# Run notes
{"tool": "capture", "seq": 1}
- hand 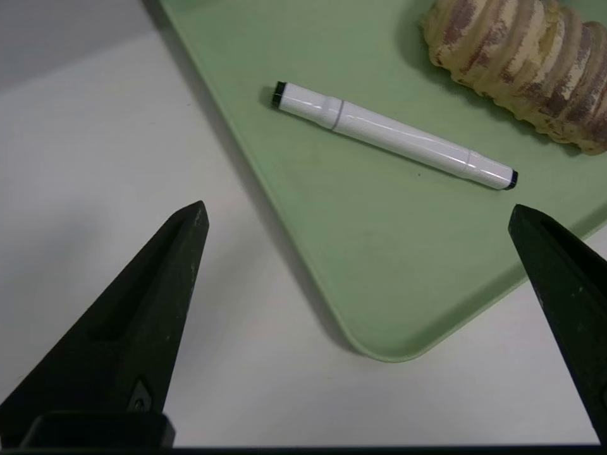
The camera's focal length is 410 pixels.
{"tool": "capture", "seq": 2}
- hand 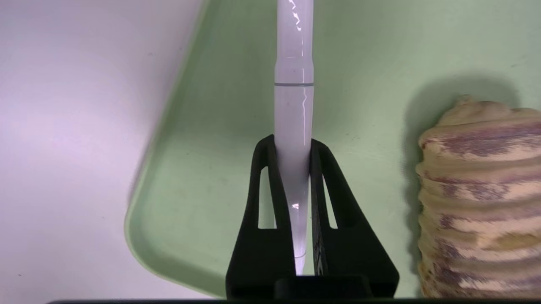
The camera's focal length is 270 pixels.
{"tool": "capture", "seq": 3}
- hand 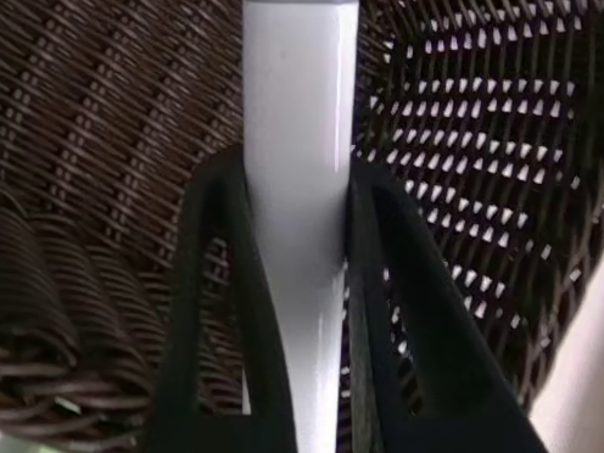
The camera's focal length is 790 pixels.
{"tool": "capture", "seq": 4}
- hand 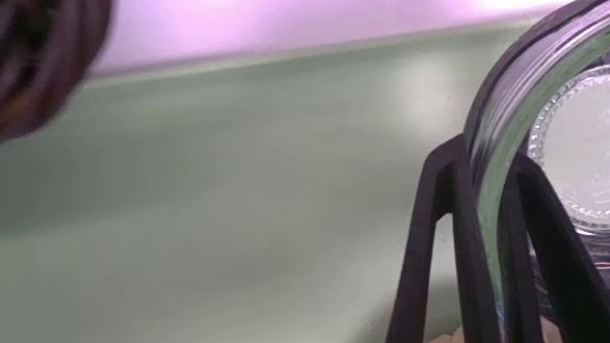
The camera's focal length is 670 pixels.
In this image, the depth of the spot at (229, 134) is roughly 22.5 centimeters.
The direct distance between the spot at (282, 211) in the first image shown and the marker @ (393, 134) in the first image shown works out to 7.6 centimeters.
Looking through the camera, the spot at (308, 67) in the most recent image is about 22.4 centimeters away.
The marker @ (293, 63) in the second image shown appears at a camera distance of 12.6 centimeters.
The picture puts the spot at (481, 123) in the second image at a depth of 12.0 centimeters.
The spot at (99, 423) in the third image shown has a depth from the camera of 16.1 centimeters.
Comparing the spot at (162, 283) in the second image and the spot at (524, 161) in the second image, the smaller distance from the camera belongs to the spot at (524, 161) in the second image.
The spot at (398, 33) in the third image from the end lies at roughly 13.9 centimeters from the camera.
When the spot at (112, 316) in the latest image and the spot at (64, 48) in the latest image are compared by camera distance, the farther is the spot at (112, 316) in the latest image.
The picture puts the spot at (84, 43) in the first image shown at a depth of 22.1 centimeters.
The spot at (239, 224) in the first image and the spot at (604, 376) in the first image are 17.7 centimeters apart.
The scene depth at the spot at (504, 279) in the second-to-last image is 24.5 centimeters.
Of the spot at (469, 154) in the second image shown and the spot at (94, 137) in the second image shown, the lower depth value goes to the spot at (469, 154) in the second image shown.
